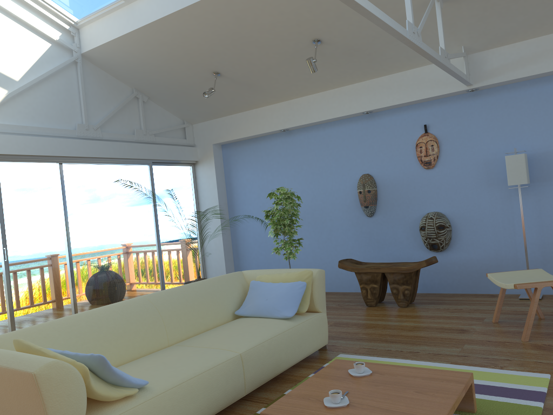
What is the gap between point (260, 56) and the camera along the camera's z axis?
540 centimetres

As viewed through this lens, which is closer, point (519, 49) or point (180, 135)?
point (519, 49)

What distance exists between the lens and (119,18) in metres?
5.31

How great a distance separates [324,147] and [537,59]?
8.39ft

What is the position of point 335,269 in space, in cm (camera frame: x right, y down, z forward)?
(77, 81, 624)

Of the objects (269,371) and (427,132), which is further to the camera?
(427,132)

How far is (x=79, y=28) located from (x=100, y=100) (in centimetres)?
85

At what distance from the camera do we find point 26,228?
16.5 feet

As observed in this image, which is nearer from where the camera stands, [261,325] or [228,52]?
[261,325]

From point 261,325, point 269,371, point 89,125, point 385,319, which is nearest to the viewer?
point 269,371

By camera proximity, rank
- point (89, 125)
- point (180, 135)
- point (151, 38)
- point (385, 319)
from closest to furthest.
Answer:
point (385, 319)
point (151, 38)
point (89, 125)
point (180, 135)

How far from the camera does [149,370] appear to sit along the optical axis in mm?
2605

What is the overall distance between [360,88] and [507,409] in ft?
13.3

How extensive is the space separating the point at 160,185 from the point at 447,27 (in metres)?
4.12

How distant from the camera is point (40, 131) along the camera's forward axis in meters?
5.22

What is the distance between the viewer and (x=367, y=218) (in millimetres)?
5951

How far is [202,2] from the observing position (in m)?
4.67

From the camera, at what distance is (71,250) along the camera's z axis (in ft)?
17.8

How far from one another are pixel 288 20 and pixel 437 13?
1.43 metres

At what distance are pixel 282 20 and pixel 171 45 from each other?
54.3 inches

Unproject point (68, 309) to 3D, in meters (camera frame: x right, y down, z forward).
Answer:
(-2.32, 1.13, 5.33)

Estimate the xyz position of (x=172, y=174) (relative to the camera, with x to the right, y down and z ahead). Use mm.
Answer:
(-1502, -469, 6881)

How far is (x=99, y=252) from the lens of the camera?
5.72 m
